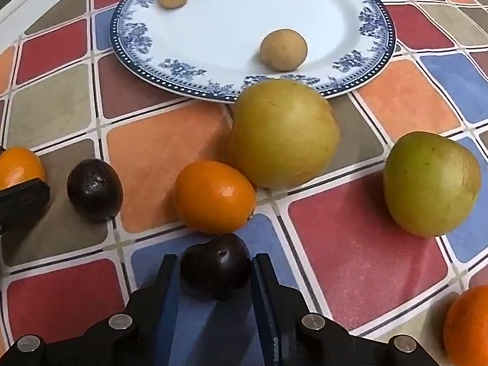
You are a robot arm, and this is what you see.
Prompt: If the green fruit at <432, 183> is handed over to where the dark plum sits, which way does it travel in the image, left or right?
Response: left

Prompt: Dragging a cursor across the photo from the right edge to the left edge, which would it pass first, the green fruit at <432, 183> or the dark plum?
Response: the green fruit

